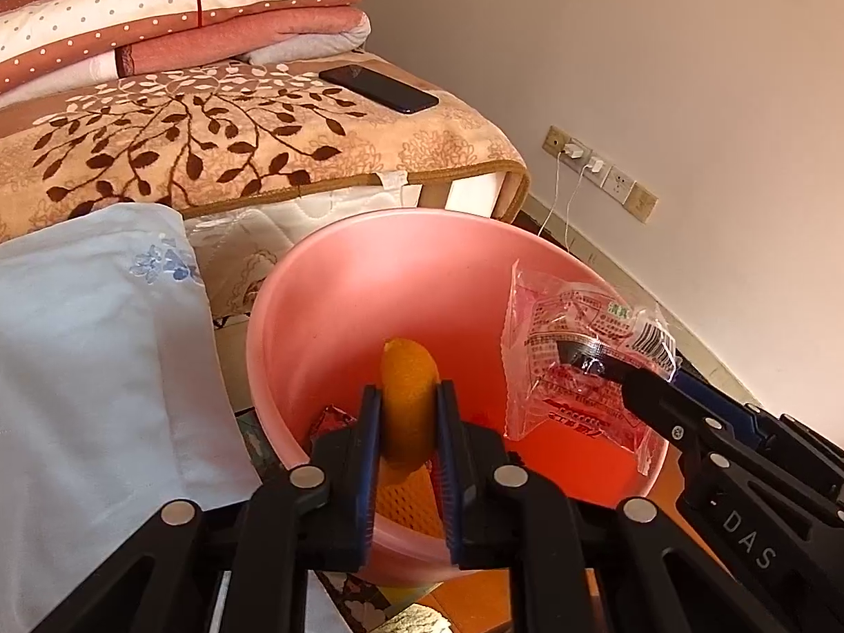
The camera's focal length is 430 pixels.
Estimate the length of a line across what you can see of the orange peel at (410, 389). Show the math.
True span ≈ 3.8 cm
Edges: (409, 339), (412, 472)
Span in pixels = √((412 - 409)² + (472 - 339)²) = 133 px
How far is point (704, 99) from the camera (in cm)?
84.9
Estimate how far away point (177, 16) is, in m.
0.39
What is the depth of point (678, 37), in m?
0.83
